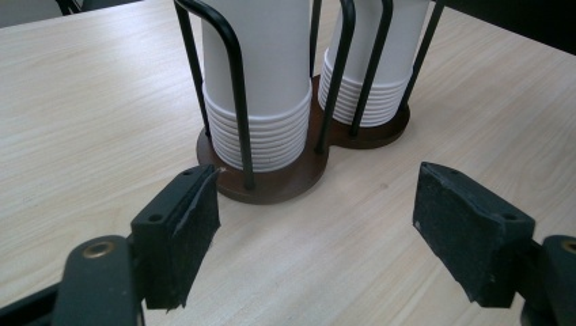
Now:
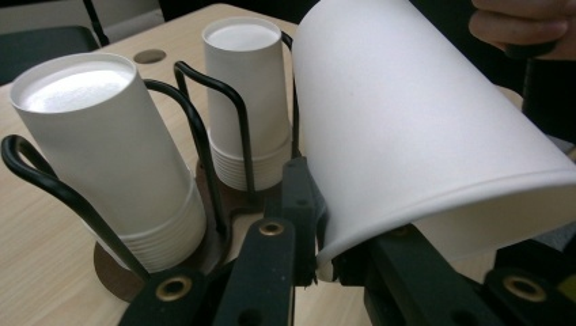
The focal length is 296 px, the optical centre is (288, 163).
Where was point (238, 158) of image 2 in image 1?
[355, 82]
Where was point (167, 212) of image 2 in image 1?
[287, 105]
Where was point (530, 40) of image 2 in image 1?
out of view
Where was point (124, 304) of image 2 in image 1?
[216, 194]
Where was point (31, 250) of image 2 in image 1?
[144, 130]
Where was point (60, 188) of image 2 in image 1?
[223, 23]
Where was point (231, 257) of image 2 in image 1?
[323, 182]
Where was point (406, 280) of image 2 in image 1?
on the gripper
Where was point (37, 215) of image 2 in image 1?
[151, 104]
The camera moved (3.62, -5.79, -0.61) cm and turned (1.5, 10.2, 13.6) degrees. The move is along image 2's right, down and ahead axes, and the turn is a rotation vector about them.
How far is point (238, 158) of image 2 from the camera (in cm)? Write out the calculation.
Match in image 1: (355, 82)
Lens distortion: small
With the camera's turn undone = (355, 82) rotated by (-1.5, -10.2, -13.6) degrees = (282, 85)
Shift in y = 85 - 158 = -73 px
Pixels from centre = 85 - 163 = -78 px
Depth = (focal length * move down - pixels from centre * move ahead) / shift = (296 * (-5.79) - (-78) * (-0.61)) / (-73) = (-1713.84 - 47.58) / (-73) = -1761.42 / (-73) = 24.1 cm
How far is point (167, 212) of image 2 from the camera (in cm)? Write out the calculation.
Match in image 1: (287, 105)
Lens distortion: small
With the camera's turn undone = (287, 105) rotated by (-1.5, -10.2, -13.6) degrees = (221, 120)
Shift in y = 120 - 212 = -92 px
Pixels from centre = 120 - 163 = -43 px
Depth = (focal length * move down - pixels from centre * move ahead) / shift = (296 * (-5.79) - (-43) * (-0.61)) / (-92) = (-1713.84 - 26.23) / (-92) = -1740.07 / (-92) = 18.9 cm
